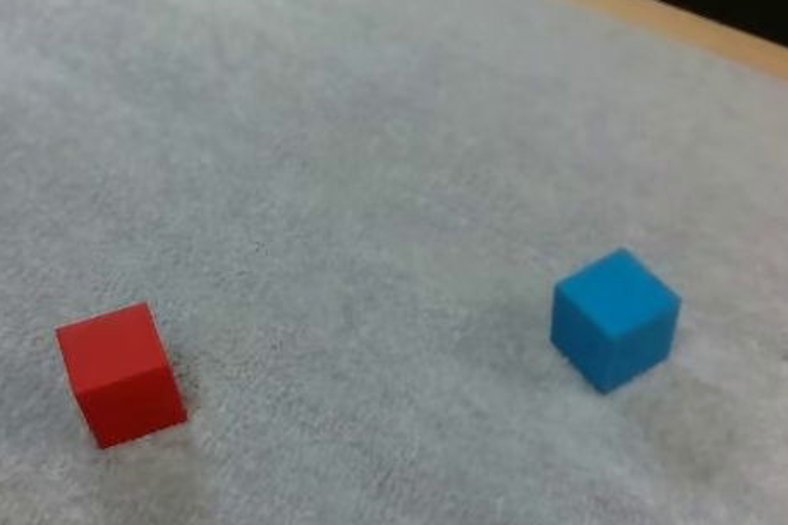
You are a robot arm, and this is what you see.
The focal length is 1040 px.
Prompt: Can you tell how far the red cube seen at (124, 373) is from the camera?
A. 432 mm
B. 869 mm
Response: A. 432 mm

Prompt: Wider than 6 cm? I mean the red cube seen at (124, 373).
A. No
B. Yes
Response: A. No

